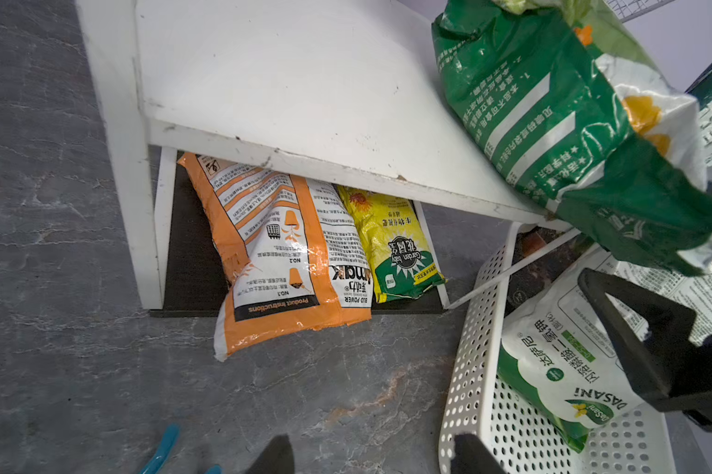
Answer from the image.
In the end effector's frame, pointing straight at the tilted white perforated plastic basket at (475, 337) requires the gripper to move down.
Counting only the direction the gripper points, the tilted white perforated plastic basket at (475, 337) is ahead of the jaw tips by 7.7 inches.
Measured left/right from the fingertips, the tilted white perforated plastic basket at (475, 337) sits 4.3 inches to the right.
